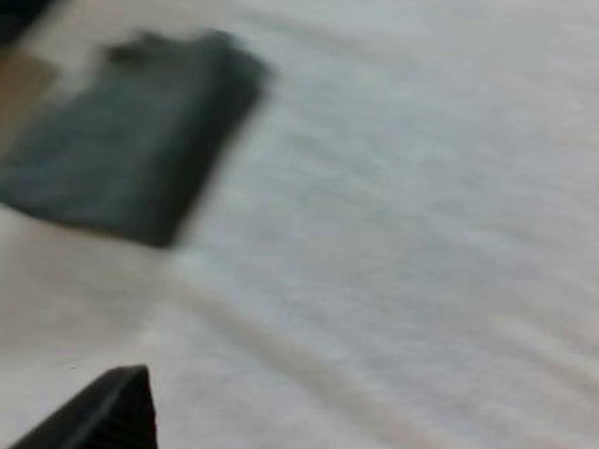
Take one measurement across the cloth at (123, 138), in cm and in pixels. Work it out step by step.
Real size ≈ 14.5 cm
Edge pixels: (72, 225), (180, 42)
Apparent size = √((180 − 72)² + (225 − 42)²) = 212 px
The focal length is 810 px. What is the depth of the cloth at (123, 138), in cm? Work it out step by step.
Distance from the camera = focal length × real size / apparent size = 810 × 14.5 / 212 = 55.4 cm
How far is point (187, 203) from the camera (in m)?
0.523
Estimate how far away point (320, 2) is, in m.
0.577
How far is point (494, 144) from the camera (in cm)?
46.7
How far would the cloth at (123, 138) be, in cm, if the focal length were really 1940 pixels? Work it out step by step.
Distance from the camera = focal length × real size / apparent size = 1940 × 14.5 / 212 = 132.7 cm
